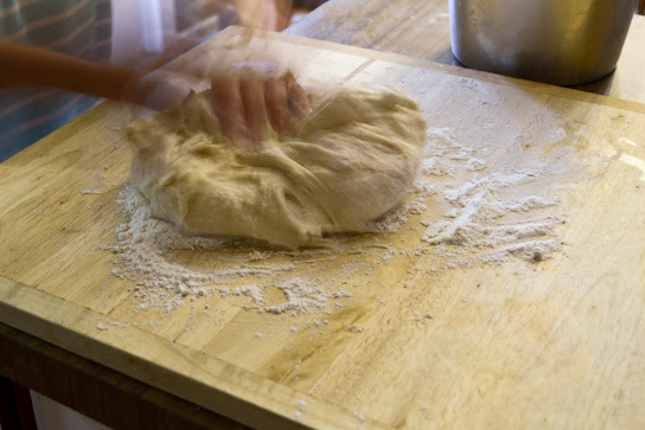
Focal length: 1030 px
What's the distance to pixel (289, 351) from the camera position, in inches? 31.1
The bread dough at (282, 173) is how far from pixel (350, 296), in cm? 14.8
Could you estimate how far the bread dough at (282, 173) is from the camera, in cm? 93.1
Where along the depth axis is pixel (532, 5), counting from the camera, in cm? 111.1
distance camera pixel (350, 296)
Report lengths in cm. 84.0
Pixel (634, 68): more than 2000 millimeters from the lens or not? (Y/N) N
